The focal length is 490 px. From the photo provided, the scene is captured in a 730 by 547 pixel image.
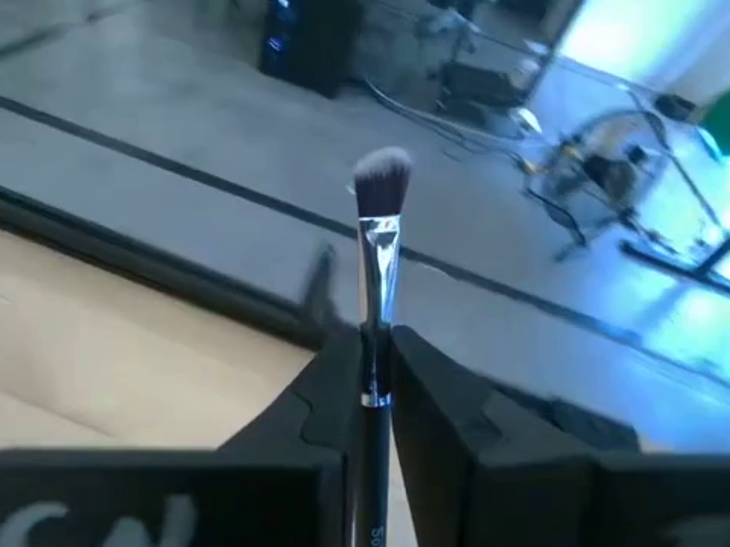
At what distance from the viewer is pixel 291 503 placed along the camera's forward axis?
0.112 ft

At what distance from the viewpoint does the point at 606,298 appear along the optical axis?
6.862 feet

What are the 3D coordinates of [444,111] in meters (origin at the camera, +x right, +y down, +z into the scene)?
(0.460, -0.942, 2.911)

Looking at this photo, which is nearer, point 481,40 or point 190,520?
point 190,520

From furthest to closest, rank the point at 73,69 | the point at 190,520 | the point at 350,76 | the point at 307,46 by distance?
the point at 350,76
the point at 307,46
the point at 73,69
the point at 190,520

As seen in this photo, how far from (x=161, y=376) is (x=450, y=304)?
1.53m

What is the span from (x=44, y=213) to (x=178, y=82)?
219.4cm

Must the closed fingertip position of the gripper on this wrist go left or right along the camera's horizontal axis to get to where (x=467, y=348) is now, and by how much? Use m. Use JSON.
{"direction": "right", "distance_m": 0.326}

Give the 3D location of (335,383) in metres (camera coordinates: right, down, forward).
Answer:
(-0.005, 0.017, 0.076)

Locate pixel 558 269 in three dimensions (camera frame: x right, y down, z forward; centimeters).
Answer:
(80.8, -1.6, 212.8)

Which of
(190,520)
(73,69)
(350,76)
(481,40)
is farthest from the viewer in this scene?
(481,40)

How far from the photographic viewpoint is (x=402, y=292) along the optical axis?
1711mm

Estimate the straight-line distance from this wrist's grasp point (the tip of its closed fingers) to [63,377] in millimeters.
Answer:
224

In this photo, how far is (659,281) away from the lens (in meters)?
2.33

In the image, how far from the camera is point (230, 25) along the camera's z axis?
2914 millimetres

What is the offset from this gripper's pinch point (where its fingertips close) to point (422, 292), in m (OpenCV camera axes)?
(0.192, 0.048, 1.635)

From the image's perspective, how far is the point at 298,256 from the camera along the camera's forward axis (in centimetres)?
166.3

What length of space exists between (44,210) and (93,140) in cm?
169.8

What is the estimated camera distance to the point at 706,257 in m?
2.47

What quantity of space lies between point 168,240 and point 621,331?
1688mm

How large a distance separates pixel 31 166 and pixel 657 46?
387.6cm

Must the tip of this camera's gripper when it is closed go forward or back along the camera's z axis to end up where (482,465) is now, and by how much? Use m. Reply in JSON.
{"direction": "back", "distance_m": 0.050}

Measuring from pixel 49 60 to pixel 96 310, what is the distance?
2.32 metres

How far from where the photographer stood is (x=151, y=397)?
26.5 cm

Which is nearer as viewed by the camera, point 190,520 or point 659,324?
point 190,520

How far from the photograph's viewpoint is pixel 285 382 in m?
0.30
